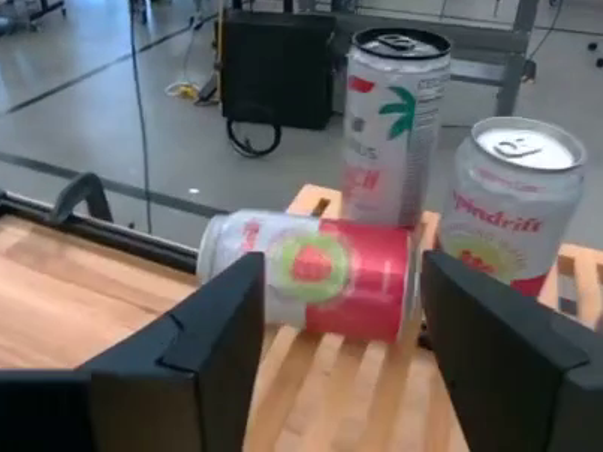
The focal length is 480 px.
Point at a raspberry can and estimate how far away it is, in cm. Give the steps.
Pixel: (338, 285)
Opposite edges: (299, 326), (313, 218)
Size in pixels = sqrt((313 - 299)**2 + (326 - 218)**2) = 109 px
Actual size ~ 6.5 cm
Depth = focal length * actual size / size in pixels = 480 * 6.5 / 109 = 28.6 cm
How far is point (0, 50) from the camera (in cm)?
374.2
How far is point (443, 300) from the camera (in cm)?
9.2
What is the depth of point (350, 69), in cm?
27.2
